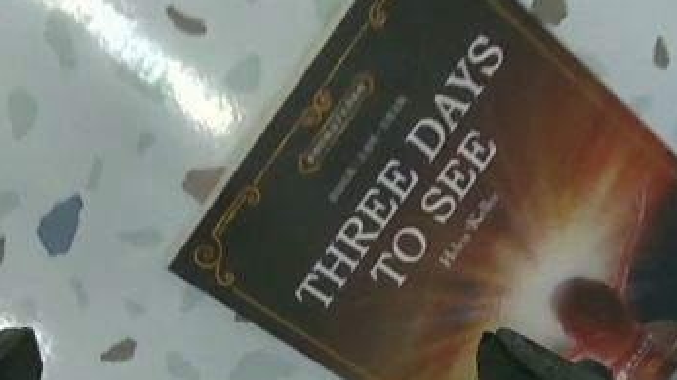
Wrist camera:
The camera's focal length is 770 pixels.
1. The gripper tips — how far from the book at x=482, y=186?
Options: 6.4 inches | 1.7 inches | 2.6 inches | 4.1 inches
6.4 inches
